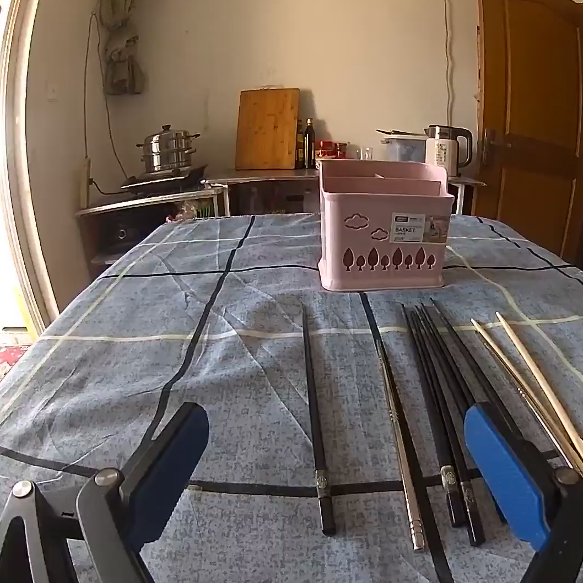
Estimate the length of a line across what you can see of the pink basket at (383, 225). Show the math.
Actual size ≈ 14.7 cm
Opposite edges: (320, 225), (449, 225)
Size in the image = 449 - 320 = 129 px
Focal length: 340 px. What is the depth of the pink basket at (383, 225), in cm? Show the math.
Distance from the camera = focal length · actual size / size in the image = 340 · 14.7 / 129 = 38.7 cm
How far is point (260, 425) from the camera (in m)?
0.205
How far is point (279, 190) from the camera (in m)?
1.619
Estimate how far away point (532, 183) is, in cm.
145.3
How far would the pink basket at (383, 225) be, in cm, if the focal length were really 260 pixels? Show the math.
Distance from the camera = focal length · actual size / size in the image = 260 · 14.7 / 129 = 29.6 cm
